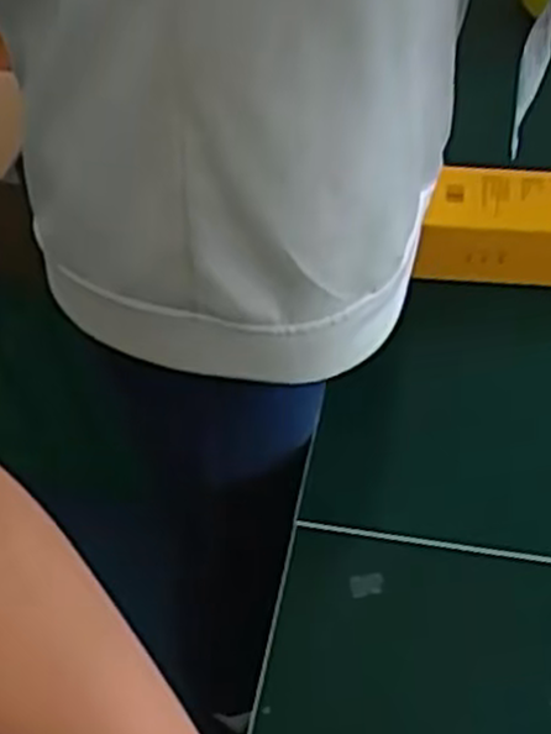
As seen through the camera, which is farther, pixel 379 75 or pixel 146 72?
pixel 146 72

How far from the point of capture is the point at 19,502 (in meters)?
0.38

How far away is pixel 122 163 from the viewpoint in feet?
1.85

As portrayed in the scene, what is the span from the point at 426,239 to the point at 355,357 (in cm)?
19.1

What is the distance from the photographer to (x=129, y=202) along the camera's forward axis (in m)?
0.56

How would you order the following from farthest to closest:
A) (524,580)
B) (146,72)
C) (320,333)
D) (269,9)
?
1. (524,580)
2. (320,333)
3. (146,72)
4. (269,9)

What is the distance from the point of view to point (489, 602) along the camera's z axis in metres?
0.63

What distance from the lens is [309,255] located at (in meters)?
0.53

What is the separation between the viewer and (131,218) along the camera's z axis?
0.57m

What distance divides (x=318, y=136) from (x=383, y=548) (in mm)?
294

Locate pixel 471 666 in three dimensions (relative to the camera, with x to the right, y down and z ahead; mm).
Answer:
(125, 191, 609)

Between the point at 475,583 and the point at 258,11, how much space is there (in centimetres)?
37.3

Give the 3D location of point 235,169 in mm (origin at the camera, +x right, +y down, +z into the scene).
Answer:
(-19, -93, 495)

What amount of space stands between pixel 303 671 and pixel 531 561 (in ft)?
0.56

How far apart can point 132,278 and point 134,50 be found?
121mm

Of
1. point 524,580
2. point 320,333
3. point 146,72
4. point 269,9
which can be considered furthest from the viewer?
point 524,580

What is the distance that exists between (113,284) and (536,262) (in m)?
0.35

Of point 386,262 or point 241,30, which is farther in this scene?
point 386,262

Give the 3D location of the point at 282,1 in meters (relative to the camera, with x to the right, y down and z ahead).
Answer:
(0.004, -0.155, 0.451)

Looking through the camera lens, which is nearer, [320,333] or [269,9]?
[269,9]

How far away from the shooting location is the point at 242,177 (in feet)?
1.63

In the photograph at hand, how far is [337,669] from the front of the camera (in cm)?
61.5

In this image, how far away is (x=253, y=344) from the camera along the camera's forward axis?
1.896 feet
